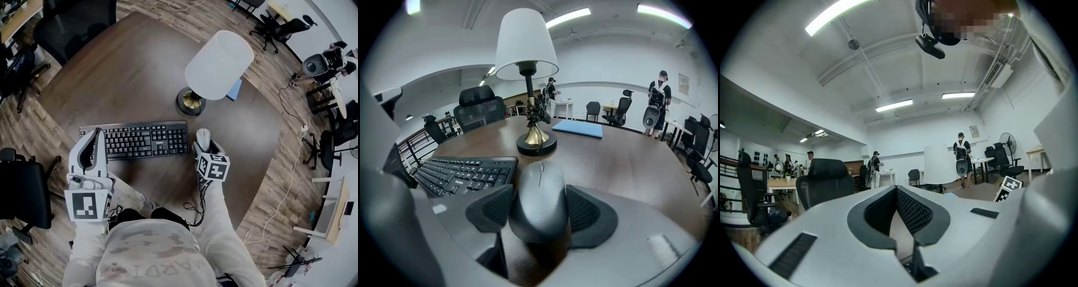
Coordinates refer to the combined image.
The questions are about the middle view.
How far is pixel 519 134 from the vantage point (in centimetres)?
38.8

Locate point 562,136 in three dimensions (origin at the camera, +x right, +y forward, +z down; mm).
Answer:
(92, 323, -28)

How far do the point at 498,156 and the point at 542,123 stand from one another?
338mm

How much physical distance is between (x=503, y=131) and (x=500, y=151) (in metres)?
0.22

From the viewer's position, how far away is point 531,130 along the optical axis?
0.25 metres

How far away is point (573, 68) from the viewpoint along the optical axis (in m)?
2.41

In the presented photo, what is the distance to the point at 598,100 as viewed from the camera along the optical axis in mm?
2538

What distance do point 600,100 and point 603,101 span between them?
0.11 metres

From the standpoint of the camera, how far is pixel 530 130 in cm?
24.7

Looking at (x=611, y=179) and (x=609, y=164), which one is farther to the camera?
(x=609, y=164)

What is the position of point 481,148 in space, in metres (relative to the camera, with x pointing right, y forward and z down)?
(-0.230, 0.299, 0.021)

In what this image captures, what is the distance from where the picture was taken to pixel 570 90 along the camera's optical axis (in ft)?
9.89

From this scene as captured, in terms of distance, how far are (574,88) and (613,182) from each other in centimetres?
381.7

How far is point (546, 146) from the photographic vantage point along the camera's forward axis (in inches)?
9.04

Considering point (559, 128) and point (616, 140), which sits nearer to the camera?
point (616, 140)

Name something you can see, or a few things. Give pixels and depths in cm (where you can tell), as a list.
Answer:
- keyboard (467,174): 14.4 cm
- mouse (539,196)

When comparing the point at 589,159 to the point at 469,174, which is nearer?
the point at 469,174
